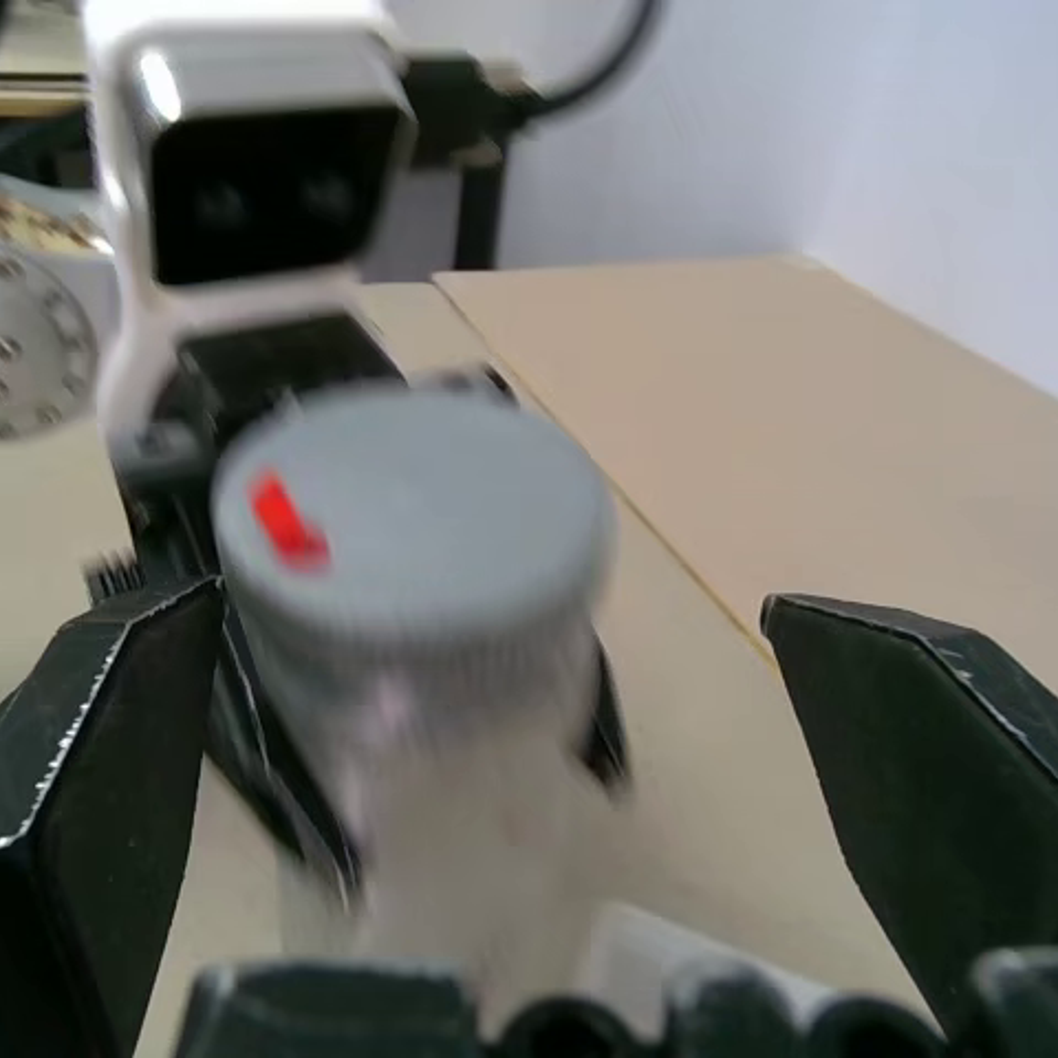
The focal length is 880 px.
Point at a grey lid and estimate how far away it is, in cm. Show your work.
Pixel: (461, 512)
Endpoints: (216, 526), (610, 503)
Size in pixels = √((610 - 216)² + (526 - 503)²) = 395 px
True size ≈ 4.6 cm
Depth = focal length × true size / size in pixels = 880 × 4.6 / 395 = 10.2 cm
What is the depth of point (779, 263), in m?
0.822
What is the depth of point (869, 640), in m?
0.083
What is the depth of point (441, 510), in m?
0.104
